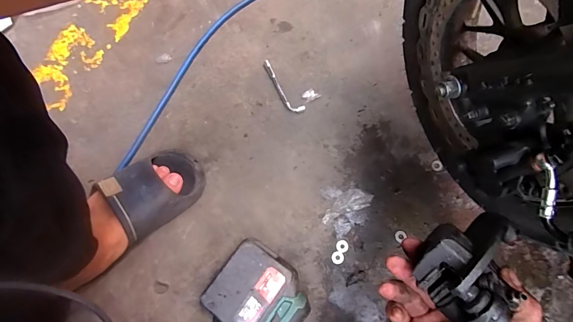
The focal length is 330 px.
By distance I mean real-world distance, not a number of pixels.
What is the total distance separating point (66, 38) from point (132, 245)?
42.7 centimetres

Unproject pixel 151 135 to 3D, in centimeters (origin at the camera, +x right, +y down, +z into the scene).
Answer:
(-23.8, -4.5, 58.9)

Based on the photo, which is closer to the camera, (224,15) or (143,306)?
(143,306)

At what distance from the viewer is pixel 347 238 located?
0.534m

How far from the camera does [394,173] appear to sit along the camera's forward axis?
1.832 feet

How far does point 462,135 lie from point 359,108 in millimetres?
212

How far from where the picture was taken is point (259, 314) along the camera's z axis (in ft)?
1.444

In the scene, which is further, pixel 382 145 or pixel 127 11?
pixel 127 11

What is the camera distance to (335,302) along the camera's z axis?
0.511 meters

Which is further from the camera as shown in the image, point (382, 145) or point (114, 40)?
point (114, 40)

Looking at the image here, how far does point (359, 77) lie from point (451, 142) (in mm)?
229

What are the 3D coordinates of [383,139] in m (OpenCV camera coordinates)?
(0.167, -0.037, 0.576)

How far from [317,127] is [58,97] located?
477mm

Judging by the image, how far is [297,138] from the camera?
58.5cm

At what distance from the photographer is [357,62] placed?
2.025 ft

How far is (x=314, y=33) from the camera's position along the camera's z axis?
0.636 m

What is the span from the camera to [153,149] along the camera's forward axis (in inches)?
22.90

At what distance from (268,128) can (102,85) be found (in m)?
0.320

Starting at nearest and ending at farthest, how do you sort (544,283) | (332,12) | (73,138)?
(544,283), (73,138), (332,12)

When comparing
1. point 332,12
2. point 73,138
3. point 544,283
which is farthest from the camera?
point 332,12

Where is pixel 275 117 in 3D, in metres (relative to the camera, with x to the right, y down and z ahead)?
(-0.020, -0.078, 0.597)

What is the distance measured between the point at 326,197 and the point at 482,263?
1.068 feet

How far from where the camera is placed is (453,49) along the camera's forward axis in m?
0.428
